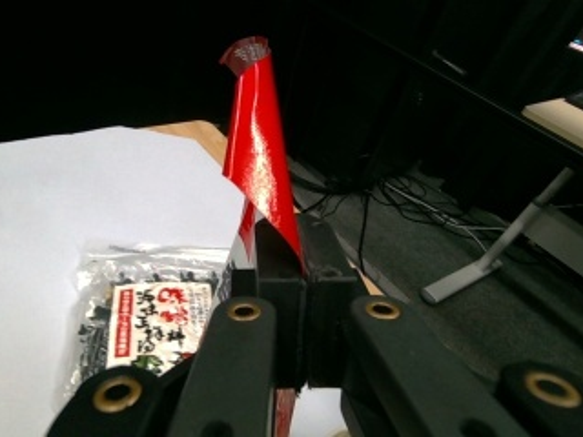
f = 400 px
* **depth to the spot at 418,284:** 160.0 cm
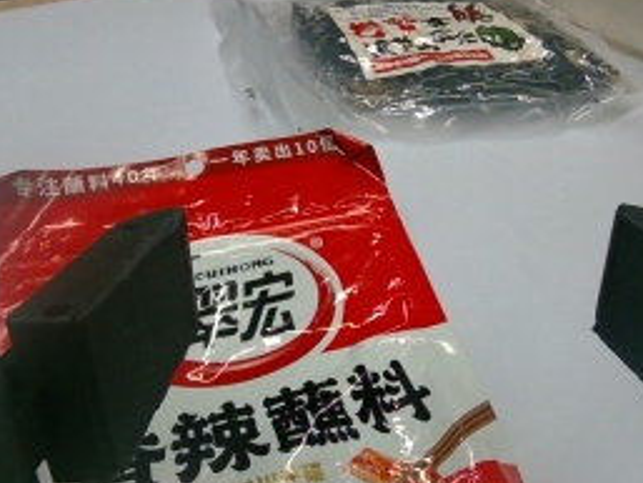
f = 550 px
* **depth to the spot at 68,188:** 22.3 cm
